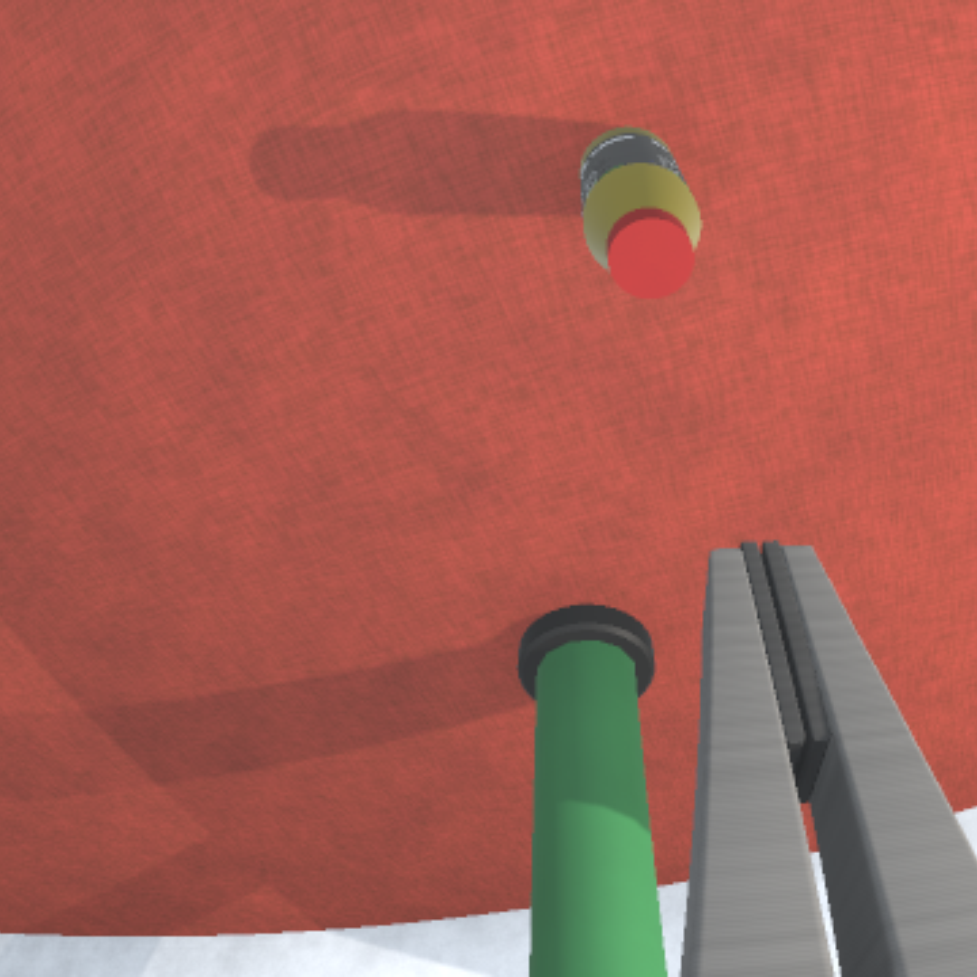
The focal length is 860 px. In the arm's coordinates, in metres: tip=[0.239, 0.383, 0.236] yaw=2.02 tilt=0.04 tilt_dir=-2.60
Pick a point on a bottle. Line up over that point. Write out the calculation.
Bottle: at (639, 213)
Where the gripper would land: (622, 125)
Offset right in the picture: about -0.002 m
Offset up in the picture: about -0.008 m
Picture right, in the arm's axes = (cos(yaw), sin(yaw)) = (cos(2.02), sin(2.02)) = (-0.434, 0.901)
Picture up, in the arm's axes = (-sin(yaw), cos(yaw)) = (-0.901, -0.434)
Move = offset right * picture right + offset up * picture up = -0.002 * (-0.434, 0.901) + (-0.008) * (-0.901, -0.434) = (0.008, 0.002) m
Target = tip + move = (0.239, 0.383) + (0.008, 0.002) = (0.247, 0.385) m
Length of the move = sqrt(0.008^2 + 0.002^2) = 0.008 m
Lined up before moving (within 0.02 m)? 0.008 < 0.02, so yes
